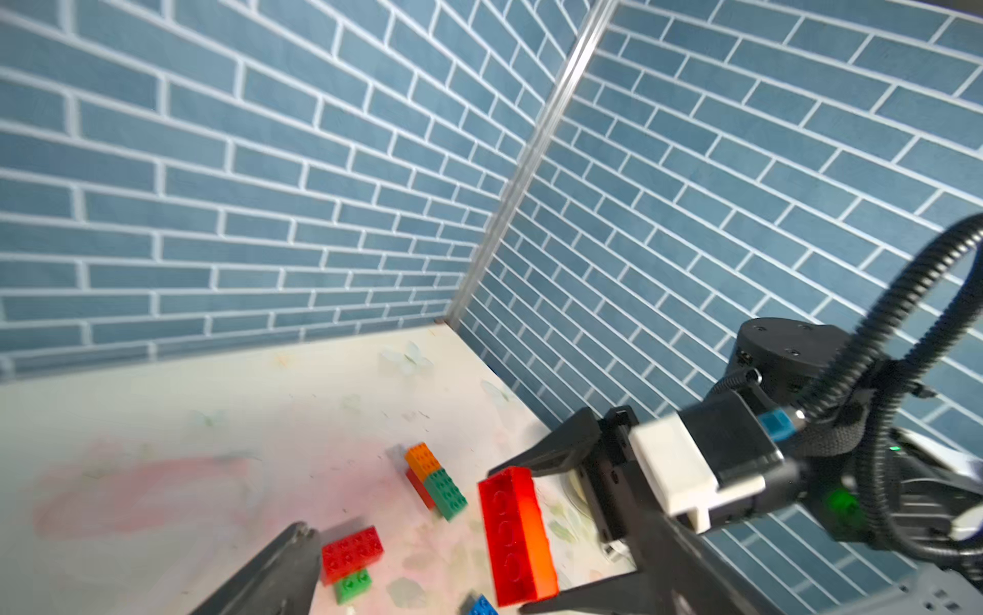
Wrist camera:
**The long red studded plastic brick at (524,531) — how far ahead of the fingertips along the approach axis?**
56 mm

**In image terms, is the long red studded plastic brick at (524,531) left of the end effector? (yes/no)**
no

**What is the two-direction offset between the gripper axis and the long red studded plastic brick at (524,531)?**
right: 23 mm; down: 84 mm

